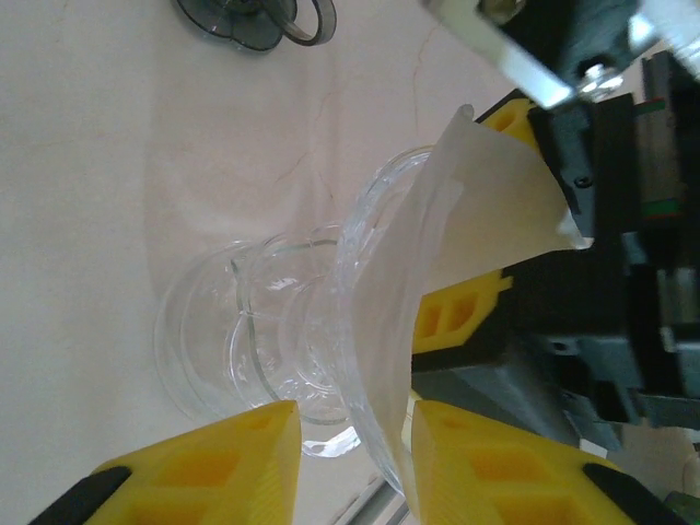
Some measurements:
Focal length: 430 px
Q: With the picture turned half a revolution, where would the gripper lie relative to the smoky disc at [246, 16], left or right?
A: Left.
Q: Suppose one were moved onto the camera's line of sight to the other, both keeping their distances. Which of the smoky disc at [246, 16] or the white paper coffee filter at [482, 208] would do the blocking?
A: The white paper coffee filter.
Q: After releasing the white paper coffee filter at [482, 208], which way in the camera image should the wrist move to get to the smoky disc at [246, 16], right or left?
A: Left.
Q: Would the lens need a shorter focus distance for the white paper coffee filter at [482, 208] than for the smoky disc at [246, 16]?
A: Yes.
